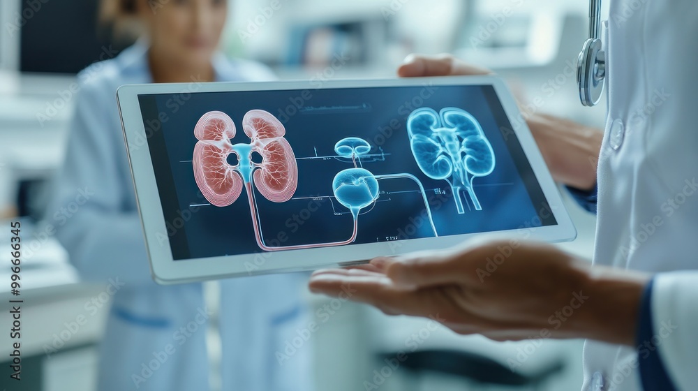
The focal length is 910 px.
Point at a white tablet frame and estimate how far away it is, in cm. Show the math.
Location: (312, 254)
Endpoints: (137, 195), (553, 181)
Apparent size = sqrt((553 - 137)**2 + (195 - 181)**2) = 416 px
True size ~ 25.9 cm
Distance = focal length * true size / apparent size = 910 * 25.9 / 416 = 56.7 cm
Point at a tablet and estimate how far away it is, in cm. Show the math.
Location: (329, 170)
Endpoints: (134, 177), (546, 167)
Apparent size = sqrt((546 - 134)**2 + (177 - 167)**2) = 412 px
True size ~ 26.9 cm
Distance = focal length * true size / apparent size = 910 * 26.9 / 412 = 59.4 cm
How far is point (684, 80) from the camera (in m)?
0.488
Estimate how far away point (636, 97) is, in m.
0.516
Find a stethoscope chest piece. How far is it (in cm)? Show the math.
Location: (591, 72)
Endpoints: (590, 106), (593, 38)
Apparent size = sqrt((593 - 590)**2 + (106 - 38)**2) = 68 px
True size ~ 4.3 cm
Distance = focal length * true size / apparent size = 910 * 4.3 / 68 = 57.5 cm
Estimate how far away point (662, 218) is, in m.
0.497
